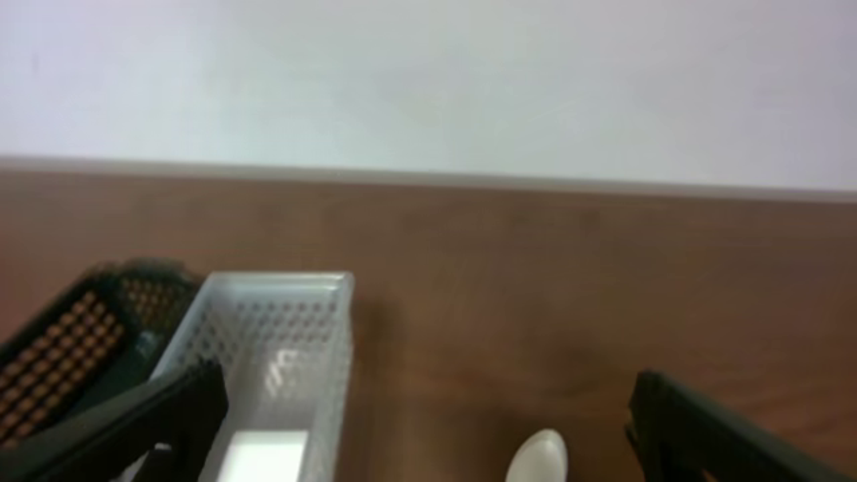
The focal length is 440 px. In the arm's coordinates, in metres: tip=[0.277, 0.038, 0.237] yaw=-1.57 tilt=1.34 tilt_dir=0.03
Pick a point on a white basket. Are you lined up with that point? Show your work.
White basket: at (265, 322)
Spot straight below the gripper: below the picture
Gap right in the picture ≈ -0.164 m
Gap up in the picture ≈ 0.206 m
Picture right, in the arm's axes = (cos(yaw), sin(yaw)) = (cos(-1.57), sin(-1.57)) = (0.001, -1.000)
Picture up, in the arm's axes = (-sin(yaw), cos(yaw)) = (1.000, 0.001)
Move = gap right · picture right + gap up · picture up = -0.164 · (0.001, -1.000) + 0.206 · (1.000, 0.001) = (0.206, 0.164) m
Goal = tip + move = (0.277, 0.038) + (0.206, 0.164) = (0.483, 0.202) m
Length of the move = √(0.206² + 0.164²) = 0.263 m
Lined up (within 0.02 m)? 0.263 ≥ 0.02, so no
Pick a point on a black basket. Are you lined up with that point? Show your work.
Black basket: at (85, 352)
Spot straight below the gripper: below the picture
Gap right in the picture ≈ -0.318 m
Gap up in the picture ≈ 0.179 m
Picture right, in the arm's axes = (cos(yaw), sin(yaw)) = (cos(-1.57), sin(-1.57)) = (0.001, -1.000)
Picture up, in the arm's axes = (-sin(yaw), cos(yaw)) = (1.000, 0.001)
Move = gap right · picture right + gap up · picture up = -0.318 · (0.001, -1.000) + 0.179 · (1.000, 0.001) = (0.179, 0.318) m
Goal = tip + move = (0.277, 0.038) + (0.179, 0.318) = (0.456, 0.356) m
Length of the move = √(0.179² + 0.318²) = 0.365 m
Lined up (within 0.02 m)? 0.365 ≥ 0.02, so no
